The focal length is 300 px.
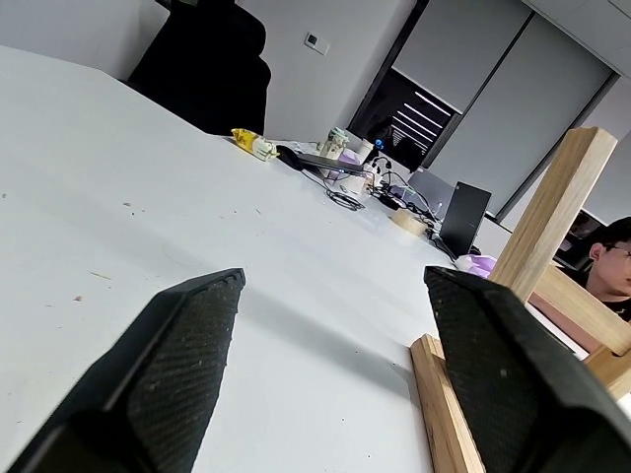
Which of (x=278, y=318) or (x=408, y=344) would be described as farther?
(x=408, y=344)

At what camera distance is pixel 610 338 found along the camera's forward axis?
0.809 ft

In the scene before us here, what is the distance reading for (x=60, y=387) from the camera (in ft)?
0.41

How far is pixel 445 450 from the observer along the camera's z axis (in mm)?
202

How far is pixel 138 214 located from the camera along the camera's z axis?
0.26 m

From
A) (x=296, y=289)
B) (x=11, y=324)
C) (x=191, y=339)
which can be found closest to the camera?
(x=191, y=339)

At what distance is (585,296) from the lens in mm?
241

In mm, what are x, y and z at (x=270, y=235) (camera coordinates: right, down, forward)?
(-69, -26, 368)

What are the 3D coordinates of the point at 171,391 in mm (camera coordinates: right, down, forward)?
(-31, 27, 60)

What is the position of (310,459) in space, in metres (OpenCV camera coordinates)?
(-0.009, 0.107, 0.158)

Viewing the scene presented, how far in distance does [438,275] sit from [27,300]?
19.4cm

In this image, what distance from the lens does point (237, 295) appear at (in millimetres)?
96

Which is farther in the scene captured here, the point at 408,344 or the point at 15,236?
the point at 408,344

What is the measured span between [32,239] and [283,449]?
0.19m

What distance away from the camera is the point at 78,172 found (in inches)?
10.34

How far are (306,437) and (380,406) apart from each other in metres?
0.07

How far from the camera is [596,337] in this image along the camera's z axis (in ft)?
0.81

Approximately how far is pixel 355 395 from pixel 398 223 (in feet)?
2.67

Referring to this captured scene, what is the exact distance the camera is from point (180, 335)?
0.207 ft

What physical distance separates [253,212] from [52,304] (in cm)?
26.3

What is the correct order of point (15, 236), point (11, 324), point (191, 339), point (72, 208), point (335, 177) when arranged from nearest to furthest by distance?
point (191, 339), point (11, 324), point (15, 236), point (72, 208), point (335, 177)

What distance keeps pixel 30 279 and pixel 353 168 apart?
0.96m

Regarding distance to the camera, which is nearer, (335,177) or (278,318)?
(278,318)
